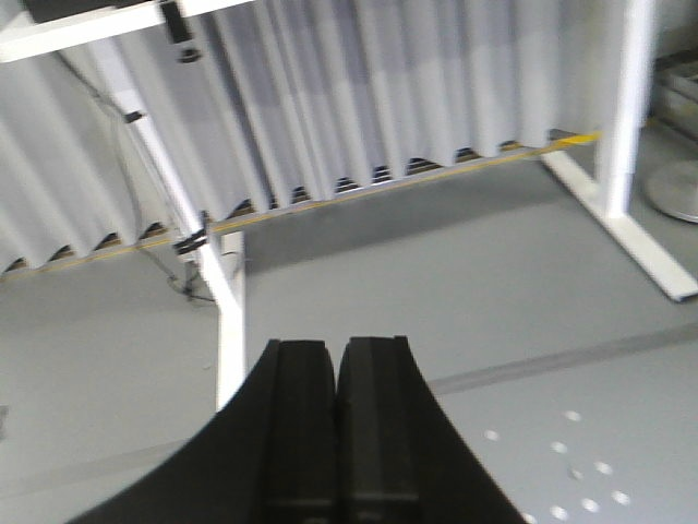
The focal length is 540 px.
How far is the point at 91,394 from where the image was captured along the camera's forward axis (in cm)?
135.3

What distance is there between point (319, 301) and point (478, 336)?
0.43 meters

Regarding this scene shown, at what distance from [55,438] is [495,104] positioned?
1.52m

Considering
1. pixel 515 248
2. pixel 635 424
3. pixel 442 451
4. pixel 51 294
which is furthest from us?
pixel 51 294

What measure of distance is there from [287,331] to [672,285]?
0.92m

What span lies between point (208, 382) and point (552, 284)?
87.7 cm

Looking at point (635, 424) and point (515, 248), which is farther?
point (515, 248)

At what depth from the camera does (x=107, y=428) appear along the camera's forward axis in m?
1.26

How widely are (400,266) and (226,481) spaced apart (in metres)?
1.43

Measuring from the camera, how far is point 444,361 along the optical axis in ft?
4.00

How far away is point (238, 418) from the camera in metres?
0.10

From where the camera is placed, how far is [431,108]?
5.470 ft

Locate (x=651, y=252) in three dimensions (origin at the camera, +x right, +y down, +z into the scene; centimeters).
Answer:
(76.4, 3.5, 131.6)

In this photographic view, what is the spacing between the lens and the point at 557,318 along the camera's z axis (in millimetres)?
1250

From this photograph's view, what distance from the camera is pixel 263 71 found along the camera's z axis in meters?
1.54

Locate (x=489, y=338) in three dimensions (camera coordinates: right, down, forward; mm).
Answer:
(351, 232, 1244)

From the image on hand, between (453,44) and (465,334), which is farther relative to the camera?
(453,44)

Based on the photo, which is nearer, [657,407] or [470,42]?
[657,407]

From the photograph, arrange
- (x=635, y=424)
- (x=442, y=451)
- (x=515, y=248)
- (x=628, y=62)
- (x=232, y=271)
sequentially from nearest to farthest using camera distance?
(x=442, y=451) < (x=635, y=424) < (x=628, y=62) < (x=515, y=248) < (x=232, y=271)

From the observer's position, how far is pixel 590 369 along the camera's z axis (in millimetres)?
1127

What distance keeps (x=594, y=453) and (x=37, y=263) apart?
1.71 metres

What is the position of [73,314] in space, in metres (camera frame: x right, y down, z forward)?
(-0.791, 0.229, 1.617)

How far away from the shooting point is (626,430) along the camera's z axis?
39.76 inches
